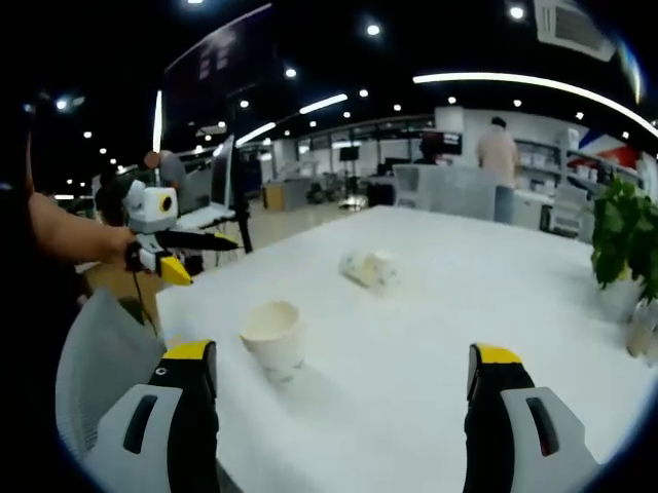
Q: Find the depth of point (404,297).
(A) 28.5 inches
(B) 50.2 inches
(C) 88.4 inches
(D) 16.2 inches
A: D
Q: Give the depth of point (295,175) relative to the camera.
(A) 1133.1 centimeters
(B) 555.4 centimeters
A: B
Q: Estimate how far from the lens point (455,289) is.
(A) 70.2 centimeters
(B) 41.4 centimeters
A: B
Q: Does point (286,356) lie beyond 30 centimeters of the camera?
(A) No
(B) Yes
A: A
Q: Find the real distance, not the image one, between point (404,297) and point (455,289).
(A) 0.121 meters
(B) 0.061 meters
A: A
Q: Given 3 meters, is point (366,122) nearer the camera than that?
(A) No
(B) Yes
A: A
